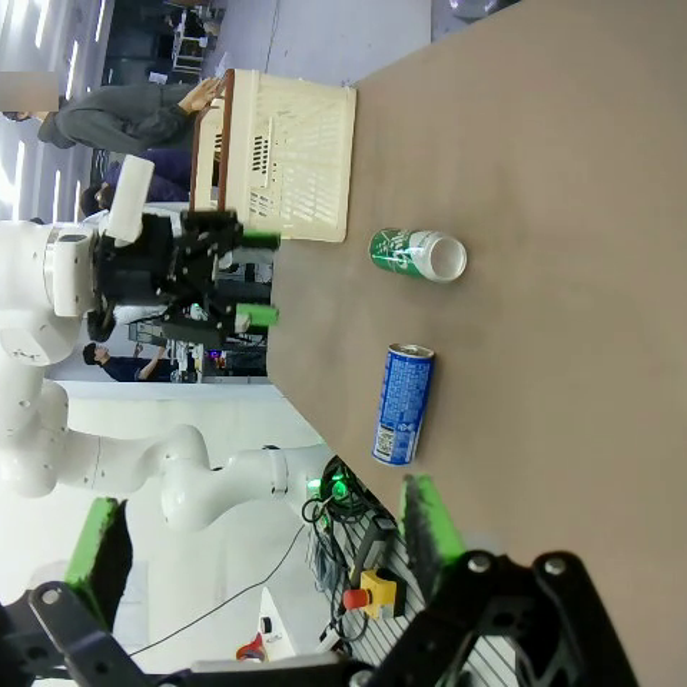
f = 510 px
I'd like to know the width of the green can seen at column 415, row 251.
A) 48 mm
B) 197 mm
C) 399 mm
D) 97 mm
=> A
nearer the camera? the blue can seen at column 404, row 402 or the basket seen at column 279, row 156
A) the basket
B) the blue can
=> B
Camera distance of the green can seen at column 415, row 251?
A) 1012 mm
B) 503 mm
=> B
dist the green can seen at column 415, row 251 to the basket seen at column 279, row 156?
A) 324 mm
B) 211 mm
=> A
